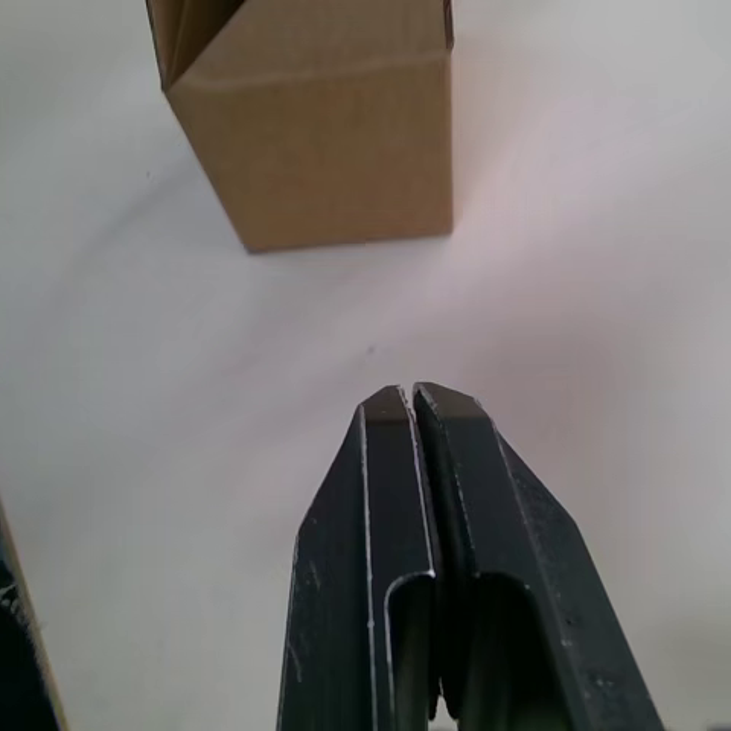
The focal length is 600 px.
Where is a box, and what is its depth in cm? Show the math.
Pixel: (319, 137)
Edge pixels: (181, 126), (450, 126)
Apparent size = 450 - 181 = 269 px
Real size ≈ 6.5 cm
Distance = focal length · real size / apparent size = 600 · 6.5 / 269 = 14.5 cm
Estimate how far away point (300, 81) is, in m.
0.13
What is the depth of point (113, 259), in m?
0.20
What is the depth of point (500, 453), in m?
0.07
